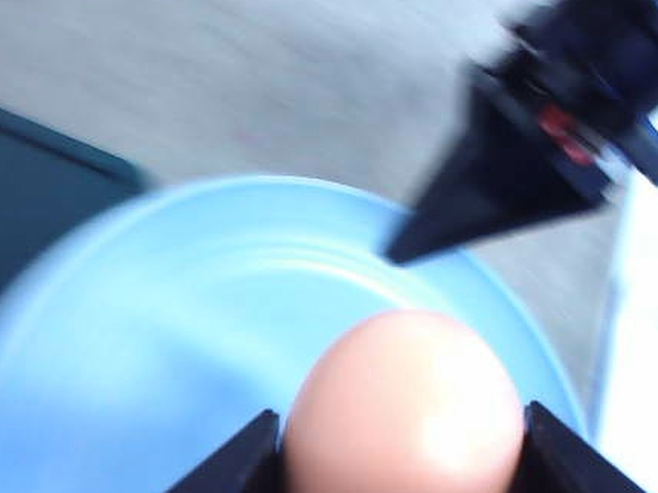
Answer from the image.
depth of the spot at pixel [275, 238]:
0.262 m
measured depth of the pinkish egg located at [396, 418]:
0.100 m
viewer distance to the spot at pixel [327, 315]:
0.260 m
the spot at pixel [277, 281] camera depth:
0.259 m
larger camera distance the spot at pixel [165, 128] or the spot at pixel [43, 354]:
the spot at pixel [165, 128]
